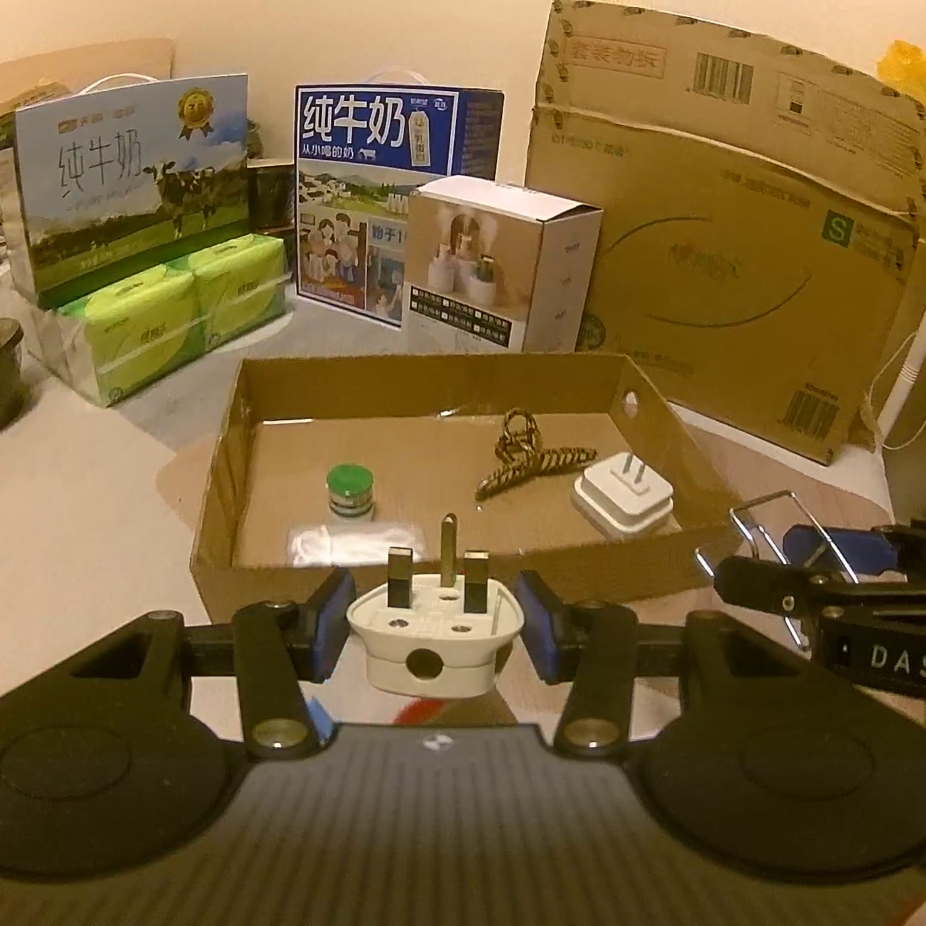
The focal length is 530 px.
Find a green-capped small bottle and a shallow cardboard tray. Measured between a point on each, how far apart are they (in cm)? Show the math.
Green-capped small bottle: pixel (350, 491), depth ≈ 33.6 cm
Shallow cardboard tray: pixel (584, 578), depth ≈ 28.8 cm
Difference in the image plane ≈ 14.7 cm
Depth difference = 33.6 - 28.8 = 4.8 cm
Straight-line distance = √(difference in the image plane² + depth difference²) = √(14.7² + 4.8²) = 15.5 cm
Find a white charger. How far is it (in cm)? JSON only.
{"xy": [622, 498], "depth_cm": 35.4}
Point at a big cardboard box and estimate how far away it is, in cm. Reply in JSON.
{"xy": [736, 249], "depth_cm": 40.7}
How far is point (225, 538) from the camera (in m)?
0.303
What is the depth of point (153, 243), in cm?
46.5
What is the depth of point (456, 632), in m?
0.121
